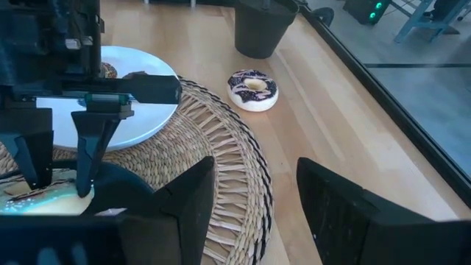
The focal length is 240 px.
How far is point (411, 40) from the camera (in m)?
3.154
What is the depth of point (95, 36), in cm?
18.4
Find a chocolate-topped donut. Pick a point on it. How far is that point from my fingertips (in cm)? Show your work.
Where the fingertips would meet: pixel (258, 174), depth ≈ 10.9 cm
Chocolate-topped donut: pixel (252, 88), depth ≈ 37.7 cm
Forward = object depth − fingertip depth = 37.7 − 10.9 = 26.8 cm
Right of the fingertips ≈ 1.6 cm
Down from the fingertips ≈ -8.8 cm
Distance = √(forward² + right² + down²) = √(26.8² + 1.6² + (-8.8)²) = 28.3 cm
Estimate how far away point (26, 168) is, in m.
0.178
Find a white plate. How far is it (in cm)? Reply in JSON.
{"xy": [129, 59], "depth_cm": 37.4}
